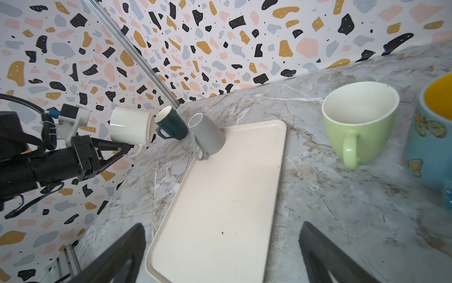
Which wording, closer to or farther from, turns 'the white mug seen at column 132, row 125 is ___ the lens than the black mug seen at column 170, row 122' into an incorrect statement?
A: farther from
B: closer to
A
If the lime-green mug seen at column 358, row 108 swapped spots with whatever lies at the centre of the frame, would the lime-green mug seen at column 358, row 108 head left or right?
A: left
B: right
A
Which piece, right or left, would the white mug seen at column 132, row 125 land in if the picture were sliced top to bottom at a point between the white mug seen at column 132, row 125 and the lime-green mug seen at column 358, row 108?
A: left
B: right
A
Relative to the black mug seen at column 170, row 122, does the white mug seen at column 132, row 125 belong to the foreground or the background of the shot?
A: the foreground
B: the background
A
